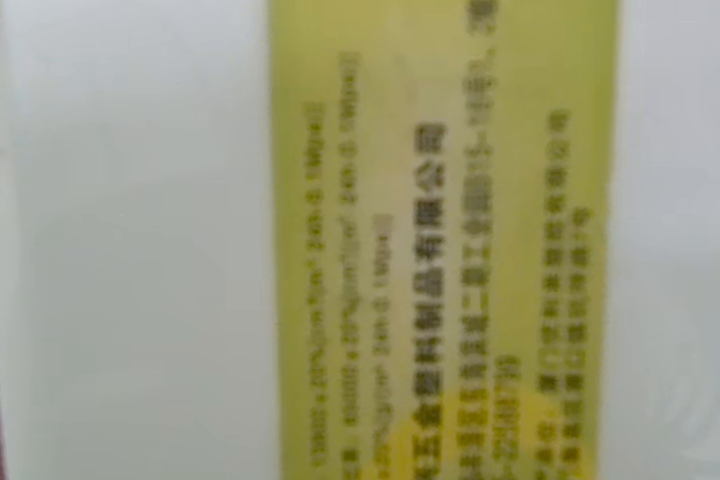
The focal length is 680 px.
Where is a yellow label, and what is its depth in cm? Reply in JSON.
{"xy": [443, 53], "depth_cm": 5.9}
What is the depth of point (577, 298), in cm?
6.3
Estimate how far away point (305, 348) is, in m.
0.063
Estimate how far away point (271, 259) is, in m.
0.061
